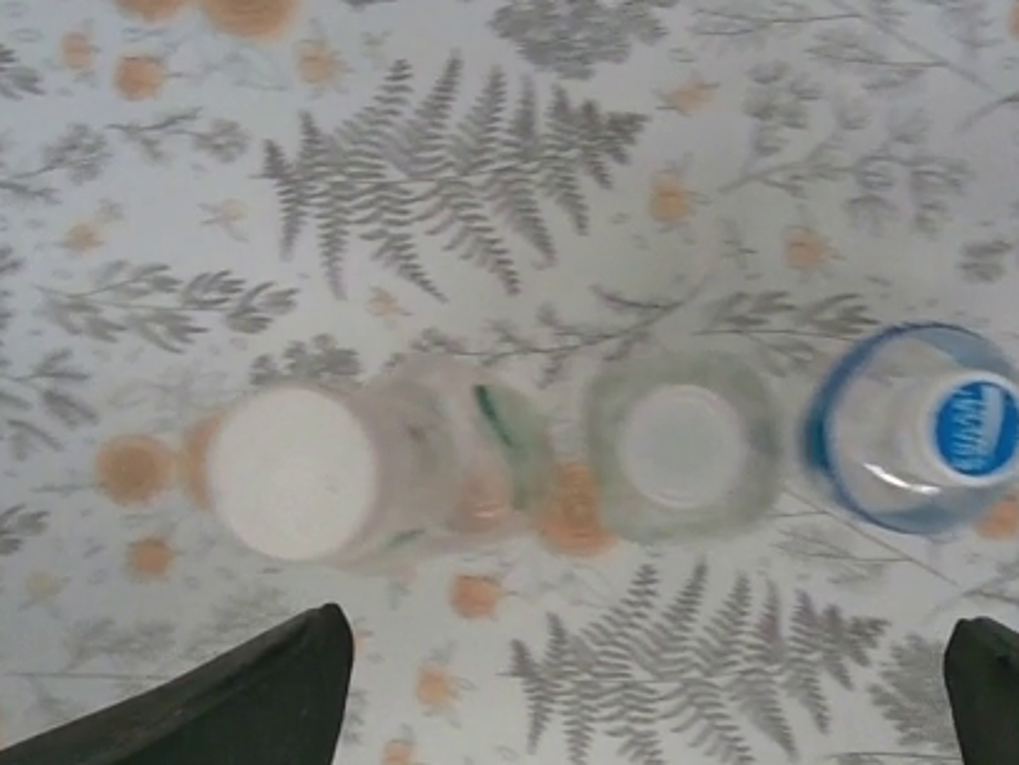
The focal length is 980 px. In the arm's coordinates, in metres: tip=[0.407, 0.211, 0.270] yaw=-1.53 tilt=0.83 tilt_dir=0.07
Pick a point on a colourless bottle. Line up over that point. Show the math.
Colourless bottle: at (393, 478)
Going straight down, the gripper lands at: (677, 535)
Offset right in the picture ≈ -0.059 m
Offset up in the picture ≈ 0.024 m
Picture right, in the arm's axes = (cos(yaw), sin(yaw)) = (cos(-1.53), sin(-1.53)) = (0.041, -0.999)
Picture up, in the arm's axes = (-sin(yaw), cos(yaw)) = (0.999, 0.041)
Move = offset right × picture right + offset up × picture up = -0.059 × (0.041, -0.999) + 0.024 × (0.999, 0.041) = (0.022, 0.060) m
Goal = tip + move = (0.407, 0.211) + (0.022, 0.060) = (0.429, 0.271) m
Distance to move = √(0.022² + 0.060²) = 0.064 m
Lined up to begin with (within 0.02 m)? 0.064 ≥ 0.02, so no
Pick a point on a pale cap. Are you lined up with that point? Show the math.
Pale cap: at (679, 440)
Going straight down, the gripper lands at: (677, 535)
Offset right in the picture ≈ 0.003 m
Offset up in the picture ≈ 0.034 m
Picture right, in the arm's axes = (cos(yaw), sin(yaw)) = (cos(-1.53), sin(-1.53)) = (0.041, -0.999)
Picture up, in the arm's axes = (-sin(yaw), cos(yaw)) = (0.999, 0.041)
Move = offset right × picture right + offset up × picture up = 0.003 × (0.041, -0.999) + 0.034 × (0.999, 0.041) = (0.034, -0.002) m
Goal = tip + move = (0.407, 0.211) + (0.034, -0.002) = (0.441, 0.209) m
Distance to move = √(0.034² + (-0.002)²) = 0.034 m
Lined up (within 0.02 m)? 0.034 ≥ 0.02, so no
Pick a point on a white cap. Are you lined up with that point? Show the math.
White cap: at (301, 470)
Going straight down, the gripper lands at: (677, 535)
Offset right in the picture ≈ -0.075 m
Offset up in the picture ≈ 0.025 m
Picture right, in the arm's axes = (cos(yaw), sin(yaw)) = (cos(-1.53), sin(-1.53)) = (0.041, -0.999)
Picture up, in the arm's axes = (-sin(yaw), cos(yaw)) = (0.999, 0.041)
Move = offset right × picture right + offset up × picture up = -0.075 × (0.041, -0.999) + 0.025 × (0.999, 0.041) = (0.022, 0.076) m
Goal = tip + move = (0.407, 0.211) + (0.022, 0.076) = (0.429, 0.287) m
Distance to move = √(0.022² + 0.076²) = 0.079 m
Lined up (within 0.02 m)? 0.079 ≥ 0.02, so no
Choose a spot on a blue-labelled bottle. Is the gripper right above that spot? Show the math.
Blue-labelled bottle: at (853, 478)
Going straight down, the gripper lands at: (677, 535)
Offset right in the picture ≈ 0.054 m
Offset up in the picture ≈ 0.025 m
Picture right, in the arm's axes = (cos(yaw), sin(yaw)) = (cos(-1.53), sin(-1.53)) = (0.041, -0.999)
Picture up, in the arm's axes = (-sin(yaw), cos(yaw)) = (0.999, 0.041)
Move = offset right × picture right + offset up × picture up = 0.054 × (0.041, -0.999) + 0.025 × (0.999, 0.041) = (0.027, -0.053) m
Goal = tip + move = (0.407, 0.211) + (0.027, -0.053) = (0.434, 0.158) m
Distance to move = √(0.027² + (-0.053)²) = 0.059 m
Lined up (within 0.02 m)? 0.059 ≥ 0.02, so no
